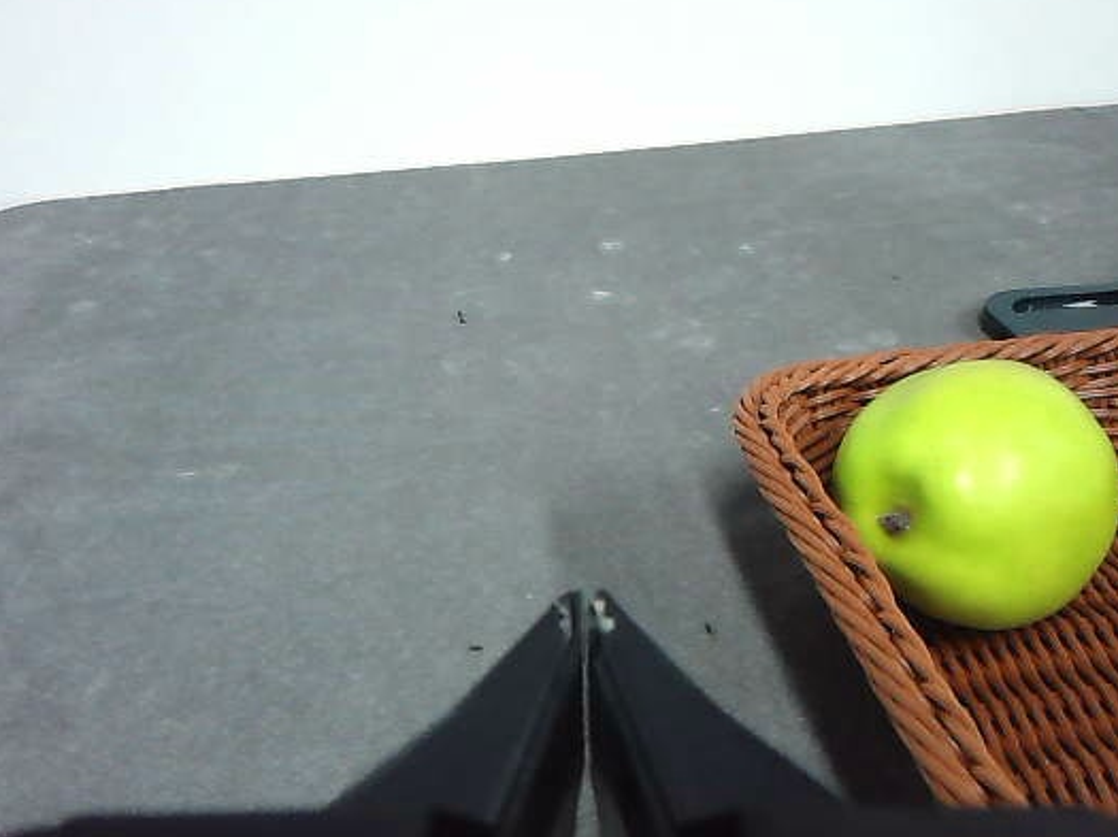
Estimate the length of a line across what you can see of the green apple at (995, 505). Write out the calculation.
Actual span ~ 7.2 cm
Edge pixels: (911, 374), (1060, 606)
Span in the image = sqrt((1060 - 911)**2 + (606 - 374)**2) = 276 px
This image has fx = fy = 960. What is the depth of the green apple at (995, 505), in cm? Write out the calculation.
Depth = focal length * actual span / span in the image = 960 * 7.2 / 276 = 25.0 cm
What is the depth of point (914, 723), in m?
0.199
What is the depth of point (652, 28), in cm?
71.2
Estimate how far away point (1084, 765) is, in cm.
23.8
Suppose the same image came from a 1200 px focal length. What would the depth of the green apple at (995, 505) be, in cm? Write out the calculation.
Depth = focal length * actual span / span in the image = 1200 * 7.2 / 276 = 31.3 cm
